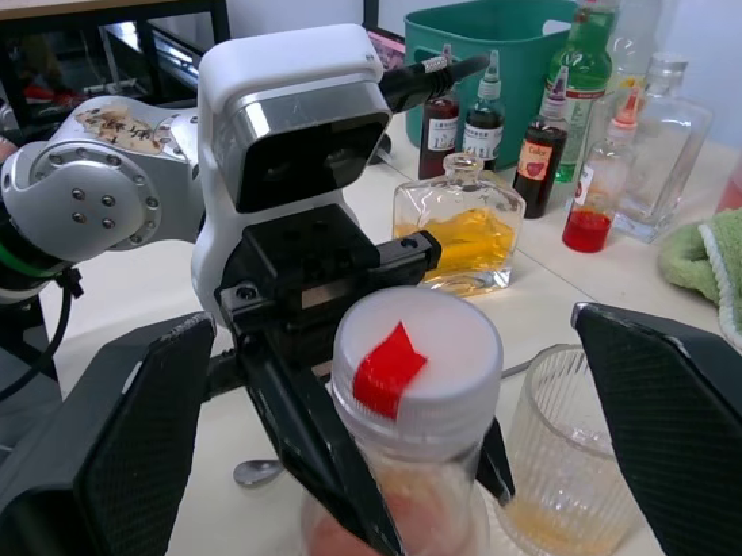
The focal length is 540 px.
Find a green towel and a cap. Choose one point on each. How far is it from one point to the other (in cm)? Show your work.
Green towel: pixel (721, 256), depth ≈ 39.9 cm
Cap: pixel (442, 414), depth ≈ 11.1 cm
Difference across the image ≈ 27.0 cm
Depth difference = 39.9 - 11.1 = 28.8 cm
Straight-line distance = √(difference across the image² + depth difference²) = √(27.0² + 28.8²) = 39.5 cm
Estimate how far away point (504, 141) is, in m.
0.577
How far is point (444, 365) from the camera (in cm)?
11.6
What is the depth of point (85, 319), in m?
0.407
